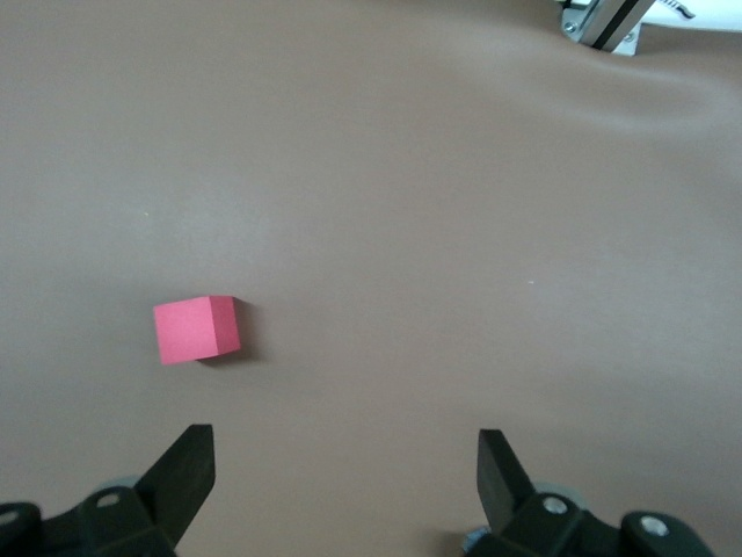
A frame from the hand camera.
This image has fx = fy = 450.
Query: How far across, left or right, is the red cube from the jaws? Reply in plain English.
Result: 0.164 m left to line up with the red cube.
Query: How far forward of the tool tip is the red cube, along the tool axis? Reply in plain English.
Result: The red cube: 0.274 m.
